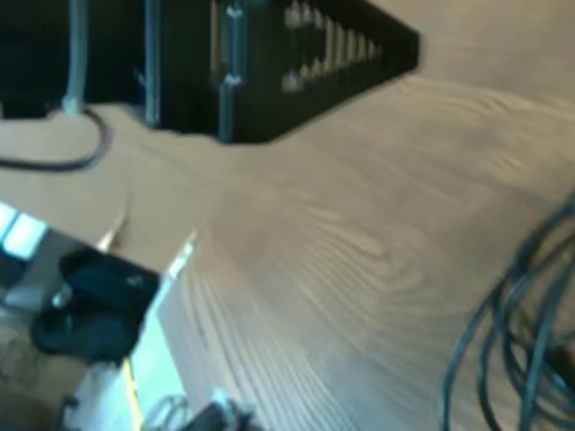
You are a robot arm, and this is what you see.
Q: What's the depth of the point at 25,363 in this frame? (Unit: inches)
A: 149.3 in
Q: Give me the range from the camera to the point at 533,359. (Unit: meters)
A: 0.364 m
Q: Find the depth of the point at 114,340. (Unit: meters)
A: 3.796 m
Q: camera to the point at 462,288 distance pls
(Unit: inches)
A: 18.0 in
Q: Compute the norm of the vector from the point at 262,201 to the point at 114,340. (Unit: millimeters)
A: 3146 mm
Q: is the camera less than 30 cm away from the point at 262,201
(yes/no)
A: no
